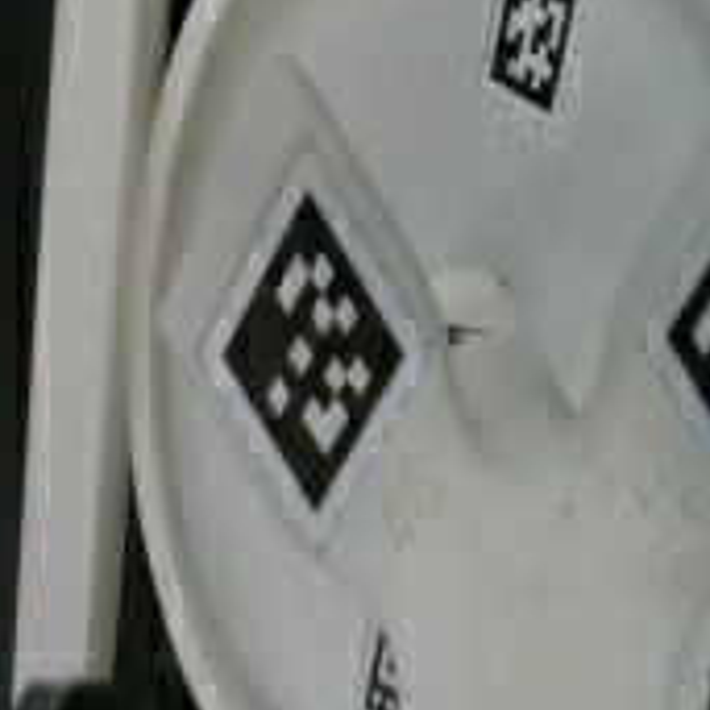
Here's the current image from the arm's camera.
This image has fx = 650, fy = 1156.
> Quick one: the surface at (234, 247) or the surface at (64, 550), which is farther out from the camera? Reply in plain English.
I think the surface at (64, 550).
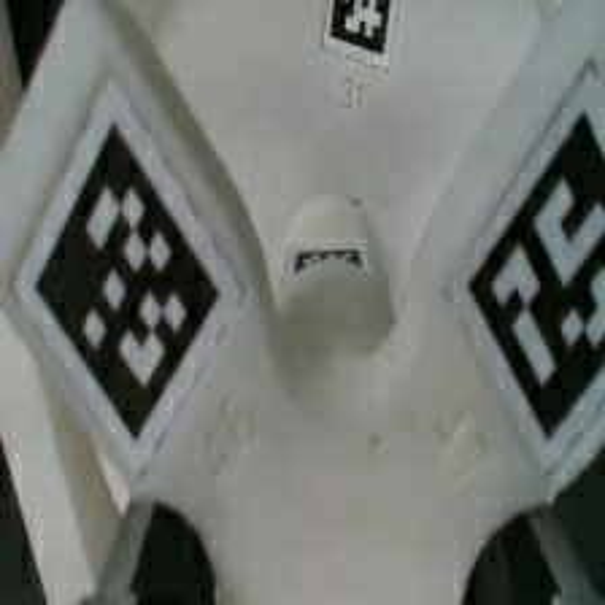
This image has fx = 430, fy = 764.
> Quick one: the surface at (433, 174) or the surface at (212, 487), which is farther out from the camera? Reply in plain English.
I think the surface at (433, 174).
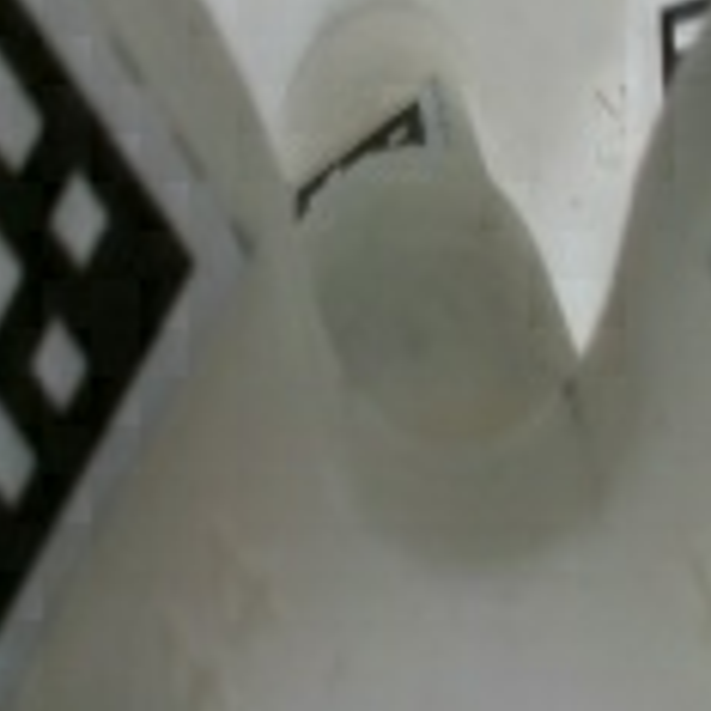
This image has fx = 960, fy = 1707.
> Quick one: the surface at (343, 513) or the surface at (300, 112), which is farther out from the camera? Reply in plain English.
I think the surface at (300, 112).
